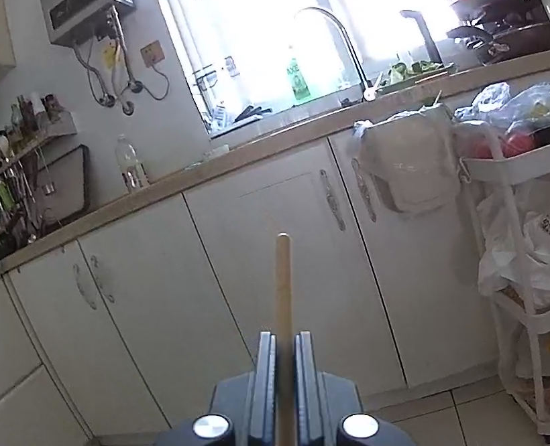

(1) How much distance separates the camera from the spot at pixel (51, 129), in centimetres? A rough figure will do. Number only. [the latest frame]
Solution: 150
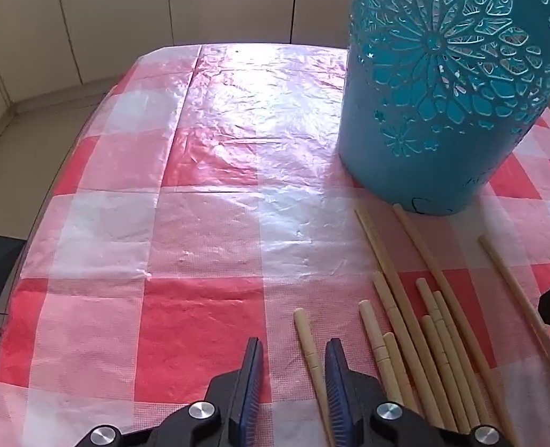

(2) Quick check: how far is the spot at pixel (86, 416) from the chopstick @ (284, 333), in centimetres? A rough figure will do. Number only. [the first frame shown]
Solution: 146
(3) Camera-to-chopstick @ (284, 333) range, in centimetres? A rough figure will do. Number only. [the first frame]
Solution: 12
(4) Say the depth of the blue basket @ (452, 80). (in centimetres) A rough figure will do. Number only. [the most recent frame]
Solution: 11
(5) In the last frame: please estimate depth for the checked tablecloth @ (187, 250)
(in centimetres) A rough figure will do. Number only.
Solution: 15
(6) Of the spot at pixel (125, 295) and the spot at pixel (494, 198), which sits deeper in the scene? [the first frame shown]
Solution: spot at pixel (125, 295)
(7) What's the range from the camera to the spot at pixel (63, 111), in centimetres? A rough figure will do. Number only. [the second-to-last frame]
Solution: 156
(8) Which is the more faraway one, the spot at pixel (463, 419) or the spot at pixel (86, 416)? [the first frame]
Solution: spot at pixel (86, 416)
